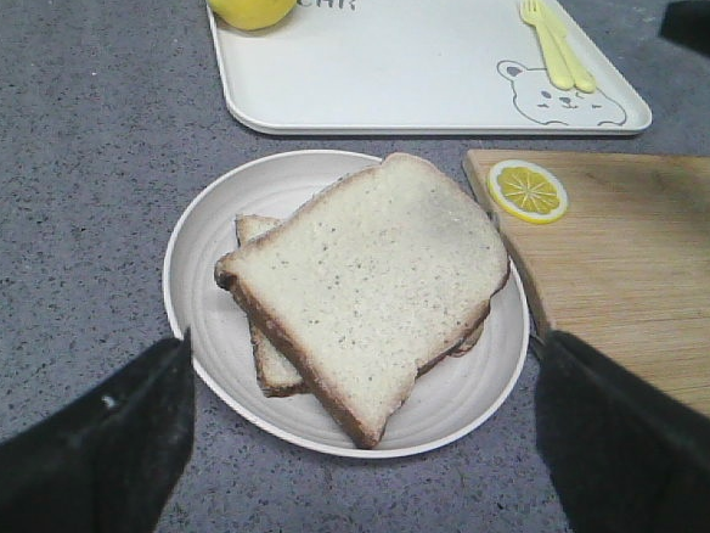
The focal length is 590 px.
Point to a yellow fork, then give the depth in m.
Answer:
(551, 45), 0.599 m

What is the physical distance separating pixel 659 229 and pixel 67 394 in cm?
39.9

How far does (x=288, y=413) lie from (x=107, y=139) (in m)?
0.22

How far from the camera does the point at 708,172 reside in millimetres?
499

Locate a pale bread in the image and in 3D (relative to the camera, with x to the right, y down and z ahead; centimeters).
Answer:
(375, 274), at (1.0, 0.4, 30.1)

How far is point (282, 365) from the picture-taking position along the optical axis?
294 millimetres

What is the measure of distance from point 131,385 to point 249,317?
0.21 meters

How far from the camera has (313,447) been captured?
261 millimetres

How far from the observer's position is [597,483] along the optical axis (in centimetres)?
8.9

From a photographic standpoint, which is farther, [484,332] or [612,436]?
[484,332]

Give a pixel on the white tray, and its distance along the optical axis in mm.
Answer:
(423,67), 530 mm

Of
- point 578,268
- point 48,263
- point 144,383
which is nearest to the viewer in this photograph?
point 144,383

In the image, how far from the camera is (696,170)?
0.50m

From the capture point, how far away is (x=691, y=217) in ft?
1.50

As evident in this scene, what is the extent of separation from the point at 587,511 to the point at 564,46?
0.60 m

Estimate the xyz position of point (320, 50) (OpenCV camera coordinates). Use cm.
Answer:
(-3.0, -18.4, 50.1)

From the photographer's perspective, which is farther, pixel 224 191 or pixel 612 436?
pixel 224 191

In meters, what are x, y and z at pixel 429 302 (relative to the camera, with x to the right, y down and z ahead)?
(0.038, 0.018, 0.303)

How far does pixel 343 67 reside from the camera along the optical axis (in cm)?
49.3

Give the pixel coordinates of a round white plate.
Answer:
[218,248]

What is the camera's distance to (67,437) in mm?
74
